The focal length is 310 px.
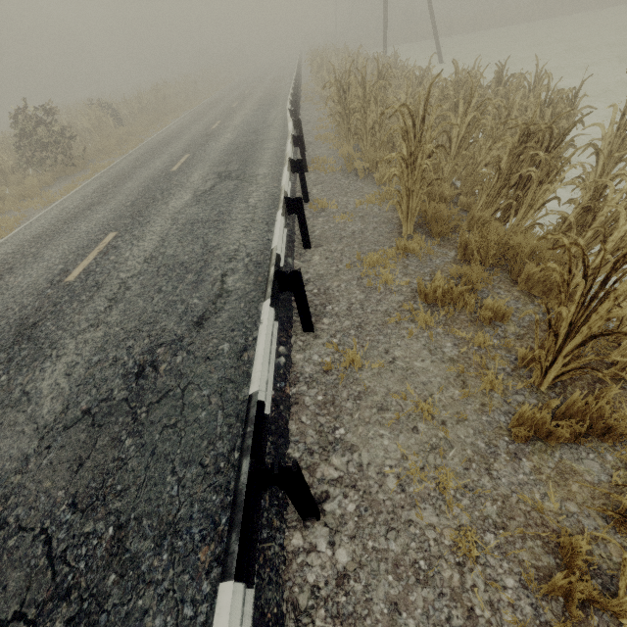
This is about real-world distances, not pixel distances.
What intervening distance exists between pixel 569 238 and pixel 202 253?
555 cm

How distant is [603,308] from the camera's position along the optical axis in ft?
7.01

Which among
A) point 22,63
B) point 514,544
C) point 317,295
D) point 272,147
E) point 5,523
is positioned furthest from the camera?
point 22,63

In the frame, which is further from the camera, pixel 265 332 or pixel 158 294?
pixel 158 294

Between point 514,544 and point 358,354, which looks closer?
point 514,544

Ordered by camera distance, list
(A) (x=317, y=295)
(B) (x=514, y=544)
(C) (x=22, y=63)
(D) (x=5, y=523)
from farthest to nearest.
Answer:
(C) (x=22, y=63) > (A) (x=317, y=295) > (D) (x=5, y=523) > (B) (x=514, y=544)

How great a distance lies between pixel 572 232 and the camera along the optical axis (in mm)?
4234

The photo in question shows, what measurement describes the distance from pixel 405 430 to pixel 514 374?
124 cm

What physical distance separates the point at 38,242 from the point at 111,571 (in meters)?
7.68

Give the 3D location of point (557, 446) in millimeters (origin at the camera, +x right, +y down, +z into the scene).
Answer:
(1958, 1064, 2512)

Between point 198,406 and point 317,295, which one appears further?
point 317,295

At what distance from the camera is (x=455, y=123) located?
4.71 m

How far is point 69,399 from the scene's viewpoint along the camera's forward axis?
3.37m

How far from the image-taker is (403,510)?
7.72ft

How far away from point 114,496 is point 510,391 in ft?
11.7

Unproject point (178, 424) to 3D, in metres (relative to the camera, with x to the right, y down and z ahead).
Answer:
(-1.28, 1.06, 2.98)

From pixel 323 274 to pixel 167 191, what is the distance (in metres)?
5.90

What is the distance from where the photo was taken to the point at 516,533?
6.98ft

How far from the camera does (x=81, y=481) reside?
8.79 feet

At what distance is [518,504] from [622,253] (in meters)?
1.83

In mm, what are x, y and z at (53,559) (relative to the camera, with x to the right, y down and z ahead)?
(-1883, 1784, 2270)

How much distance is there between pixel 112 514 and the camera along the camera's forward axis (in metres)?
2.45
